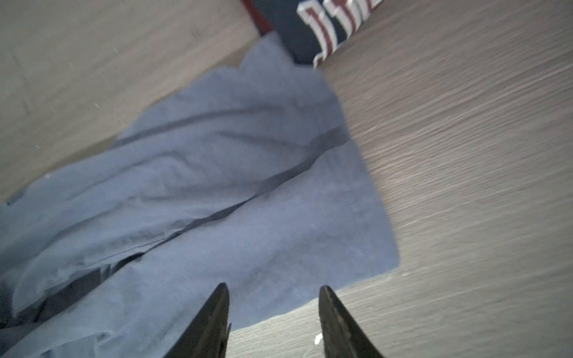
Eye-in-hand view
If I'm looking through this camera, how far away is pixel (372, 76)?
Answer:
Approximately 16.6cm.
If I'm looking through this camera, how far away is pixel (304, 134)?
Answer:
Approximately 17.9cm.
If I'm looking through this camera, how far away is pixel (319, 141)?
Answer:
Approximately 17.8cm.
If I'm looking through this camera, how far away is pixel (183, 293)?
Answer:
Approximately 20.9cm.
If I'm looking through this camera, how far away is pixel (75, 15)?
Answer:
Approximately 20.6cm.
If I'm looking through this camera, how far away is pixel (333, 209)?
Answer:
Approximately 17.4cm.
